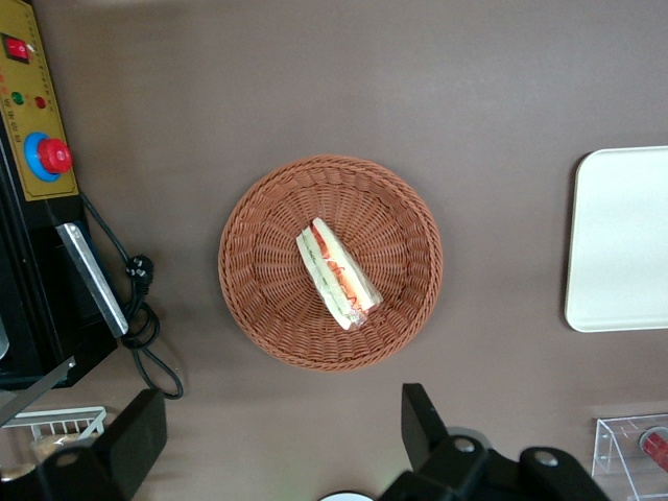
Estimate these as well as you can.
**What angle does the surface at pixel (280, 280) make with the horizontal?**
2 degrees

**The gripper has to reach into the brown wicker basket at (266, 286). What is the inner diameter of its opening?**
27.5 centimetres

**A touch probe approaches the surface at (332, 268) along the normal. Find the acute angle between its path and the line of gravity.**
43 degrees

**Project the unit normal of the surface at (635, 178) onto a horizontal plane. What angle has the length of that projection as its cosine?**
90 degrees

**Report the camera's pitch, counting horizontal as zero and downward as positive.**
77 degrees

